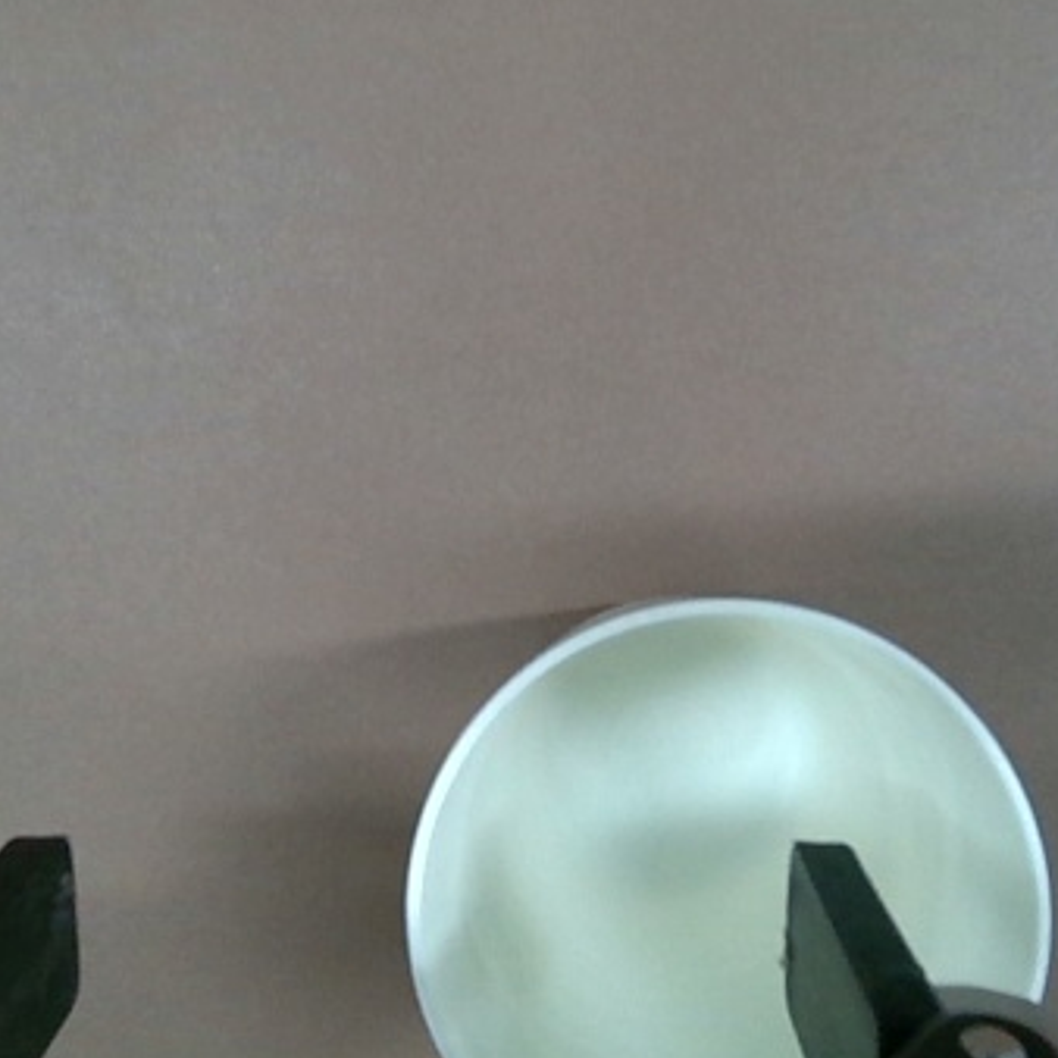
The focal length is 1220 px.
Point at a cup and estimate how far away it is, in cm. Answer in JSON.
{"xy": [618, 806], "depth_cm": 22.7}
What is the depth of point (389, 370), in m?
0.230
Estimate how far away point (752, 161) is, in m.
0.230
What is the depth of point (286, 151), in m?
0.230
